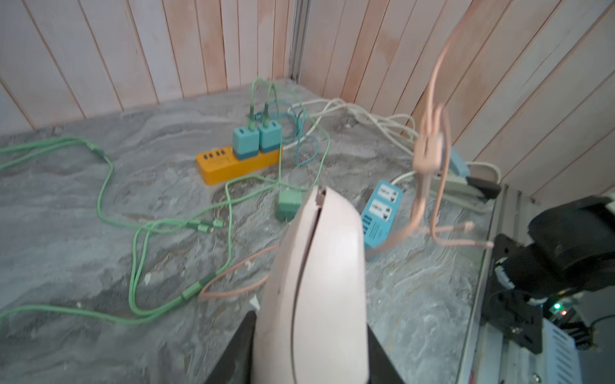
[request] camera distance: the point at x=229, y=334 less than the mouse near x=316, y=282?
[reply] no
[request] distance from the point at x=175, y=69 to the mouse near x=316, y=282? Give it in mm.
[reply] 640
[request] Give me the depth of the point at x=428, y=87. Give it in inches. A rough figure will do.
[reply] 22
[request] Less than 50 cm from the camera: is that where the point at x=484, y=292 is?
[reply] yes
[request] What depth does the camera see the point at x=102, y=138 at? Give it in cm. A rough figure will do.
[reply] 39
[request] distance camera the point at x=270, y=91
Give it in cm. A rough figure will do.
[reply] 64
